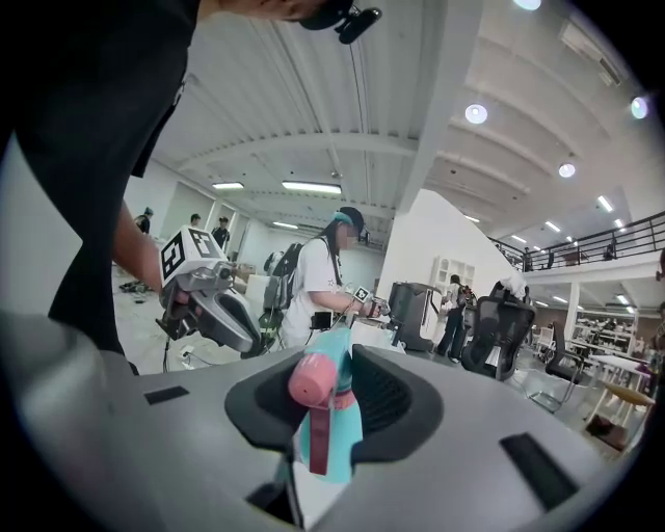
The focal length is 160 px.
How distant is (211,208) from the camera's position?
475.6cm

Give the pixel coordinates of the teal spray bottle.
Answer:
[335,429]

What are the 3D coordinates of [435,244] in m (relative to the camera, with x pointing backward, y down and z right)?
(-3.321, -0.526, 2.357)

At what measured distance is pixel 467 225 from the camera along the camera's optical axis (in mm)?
3249

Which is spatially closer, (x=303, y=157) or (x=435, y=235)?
(x=303, y=157)

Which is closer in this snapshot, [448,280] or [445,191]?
[448,280]

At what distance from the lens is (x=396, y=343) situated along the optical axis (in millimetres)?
1066

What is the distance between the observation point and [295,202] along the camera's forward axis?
4.117 meters

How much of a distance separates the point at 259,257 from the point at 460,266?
6.619 metres

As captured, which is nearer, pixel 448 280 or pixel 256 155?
pixel 256 155

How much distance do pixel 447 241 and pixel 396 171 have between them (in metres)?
2.227

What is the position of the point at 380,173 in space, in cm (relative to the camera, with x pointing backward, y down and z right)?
(-232.5, -155.7, 74.7)

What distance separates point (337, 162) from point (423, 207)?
2.521 m

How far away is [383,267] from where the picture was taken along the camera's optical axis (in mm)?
3052

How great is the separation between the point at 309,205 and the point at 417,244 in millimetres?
3020

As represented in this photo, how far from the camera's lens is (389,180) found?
2.450 metres

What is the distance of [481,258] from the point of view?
10.089 ft

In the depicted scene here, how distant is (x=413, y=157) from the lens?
157.7 cm
